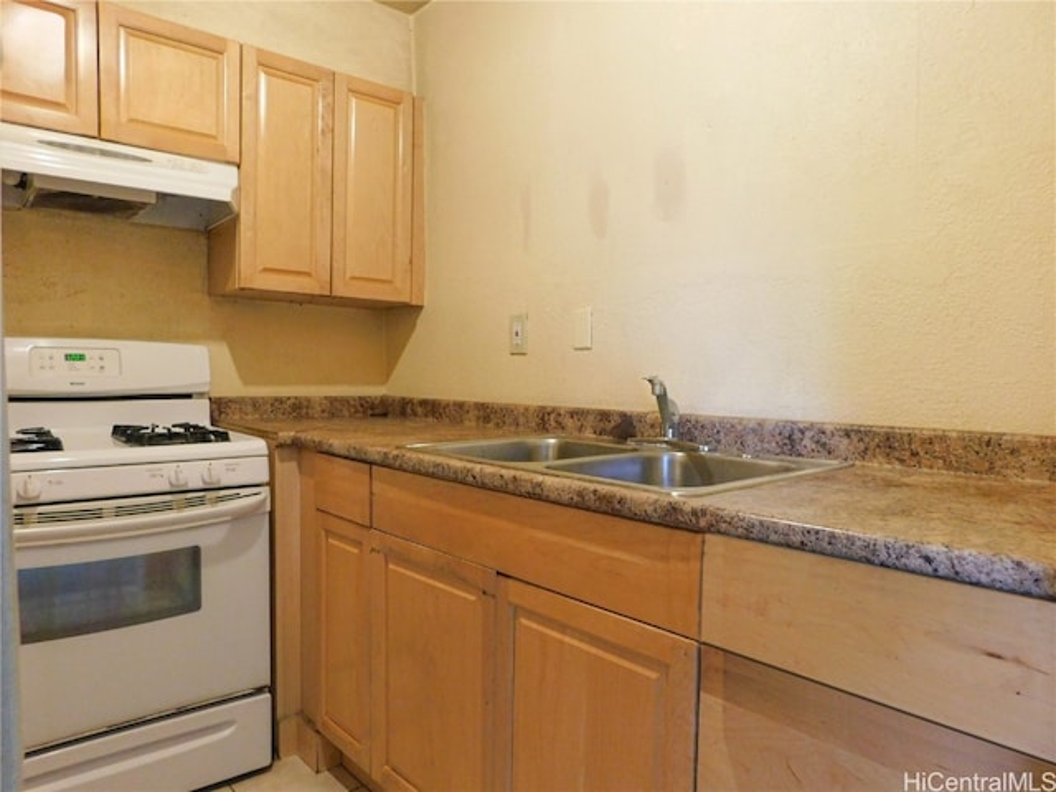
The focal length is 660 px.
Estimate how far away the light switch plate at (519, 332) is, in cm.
205.1
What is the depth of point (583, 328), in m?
1.855
